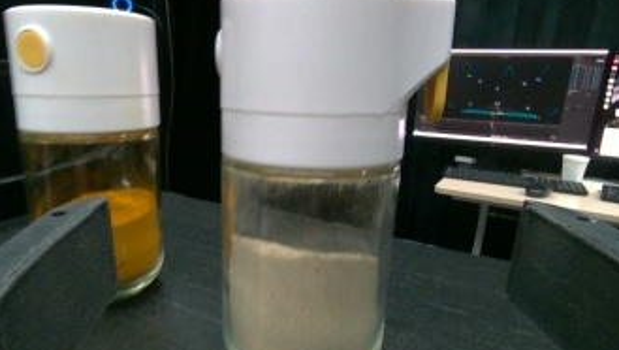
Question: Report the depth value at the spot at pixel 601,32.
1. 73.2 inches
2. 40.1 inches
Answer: 1.

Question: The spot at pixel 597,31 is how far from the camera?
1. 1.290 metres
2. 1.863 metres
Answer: 2.

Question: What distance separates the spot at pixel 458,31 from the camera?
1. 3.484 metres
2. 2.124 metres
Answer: 2.

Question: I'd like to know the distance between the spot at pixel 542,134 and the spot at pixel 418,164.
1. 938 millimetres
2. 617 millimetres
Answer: 2.

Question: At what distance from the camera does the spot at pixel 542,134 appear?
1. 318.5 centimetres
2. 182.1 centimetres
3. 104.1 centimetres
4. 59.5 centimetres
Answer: 2.

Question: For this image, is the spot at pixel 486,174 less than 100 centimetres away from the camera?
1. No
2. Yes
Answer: 1.

